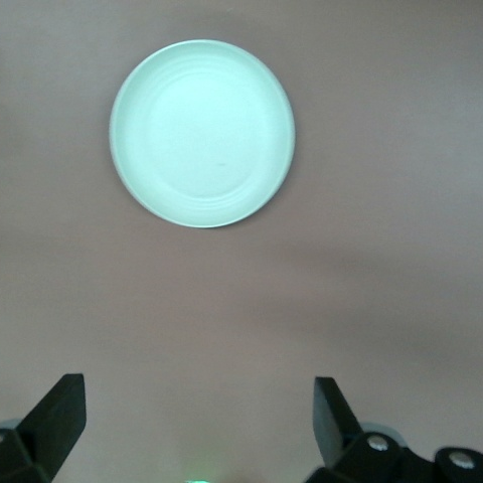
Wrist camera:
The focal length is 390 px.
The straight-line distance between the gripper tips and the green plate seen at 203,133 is 0.395 m.
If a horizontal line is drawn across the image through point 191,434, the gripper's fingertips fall above it.
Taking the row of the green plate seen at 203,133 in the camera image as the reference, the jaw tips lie below it.
